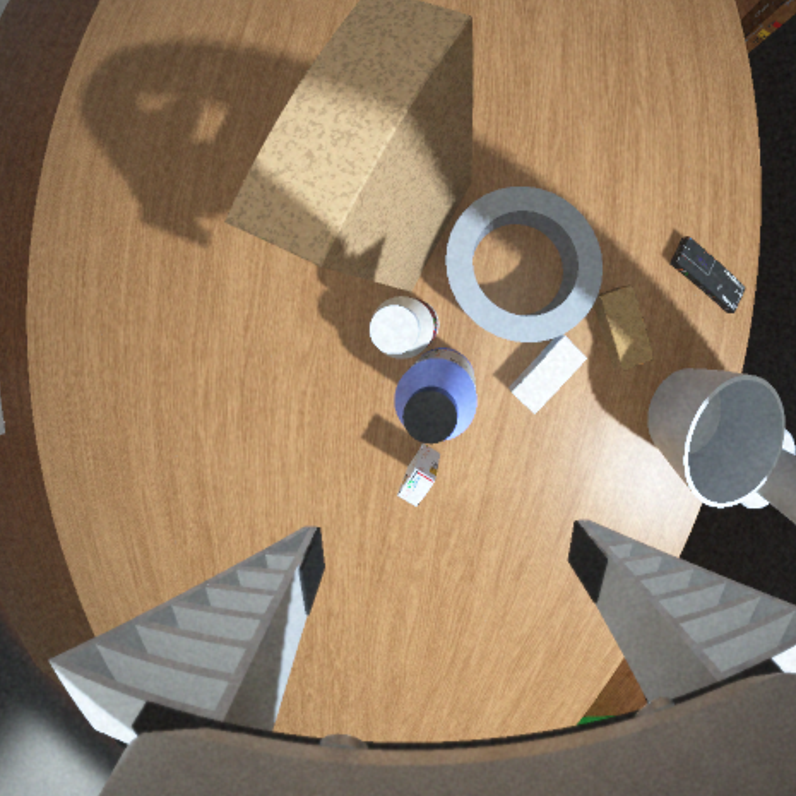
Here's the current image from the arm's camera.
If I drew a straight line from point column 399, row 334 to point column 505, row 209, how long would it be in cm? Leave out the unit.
11.9

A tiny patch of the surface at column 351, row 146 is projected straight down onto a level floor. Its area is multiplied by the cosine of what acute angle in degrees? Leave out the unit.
0

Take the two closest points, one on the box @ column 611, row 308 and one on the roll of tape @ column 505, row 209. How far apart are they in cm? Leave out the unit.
0.9

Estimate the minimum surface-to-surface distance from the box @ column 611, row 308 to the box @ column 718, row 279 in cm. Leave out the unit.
5.4

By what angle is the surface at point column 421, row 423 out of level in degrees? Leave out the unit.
0

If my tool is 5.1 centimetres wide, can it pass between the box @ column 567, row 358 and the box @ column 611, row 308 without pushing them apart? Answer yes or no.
no

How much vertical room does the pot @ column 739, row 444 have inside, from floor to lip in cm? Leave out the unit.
8.4

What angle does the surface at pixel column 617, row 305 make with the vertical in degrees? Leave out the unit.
90

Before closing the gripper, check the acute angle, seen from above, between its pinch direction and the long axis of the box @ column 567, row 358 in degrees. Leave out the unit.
49

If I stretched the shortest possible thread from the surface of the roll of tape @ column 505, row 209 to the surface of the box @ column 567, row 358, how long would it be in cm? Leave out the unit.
0.6

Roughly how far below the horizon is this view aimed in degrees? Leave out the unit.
74

